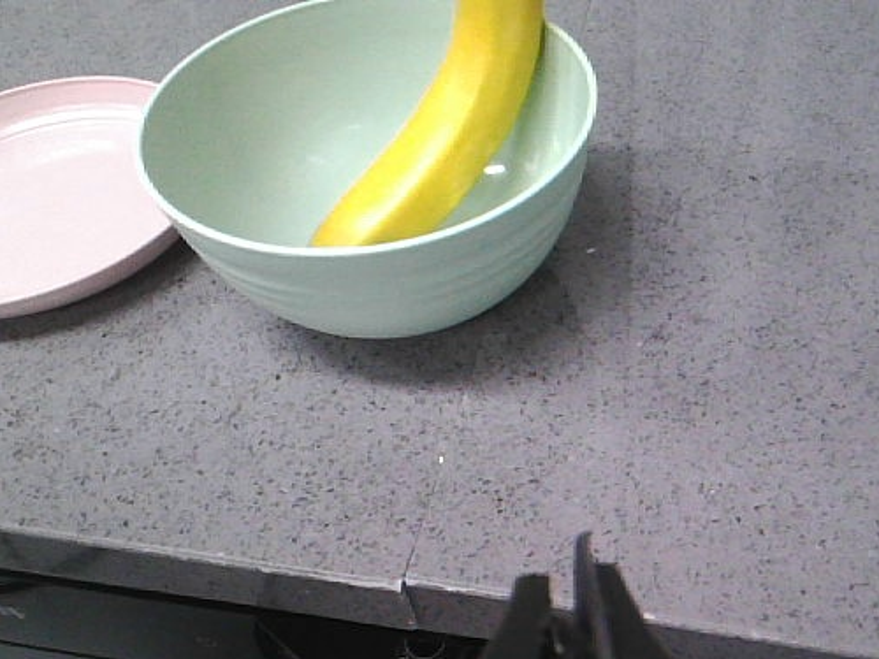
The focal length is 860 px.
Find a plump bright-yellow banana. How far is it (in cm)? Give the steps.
Position in the image: (426, 134)
Edges: (411, 113), (490, 162)
Span in pixels = √((490 − 411)² + (162 − 113)²) = 93 px
Real span ≈ 4.3 cm
Depth = focal length × real span ÷ span in pixels = 860 × 4.3 ÷ 93 = 39.8 cm
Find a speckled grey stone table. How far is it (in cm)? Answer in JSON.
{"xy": [841, 369], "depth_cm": 39.5}
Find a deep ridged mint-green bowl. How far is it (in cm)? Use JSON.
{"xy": [443, 262], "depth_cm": 32.9}
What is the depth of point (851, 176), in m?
0.483
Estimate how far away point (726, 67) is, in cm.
55.9
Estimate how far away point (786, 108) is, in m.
0.528
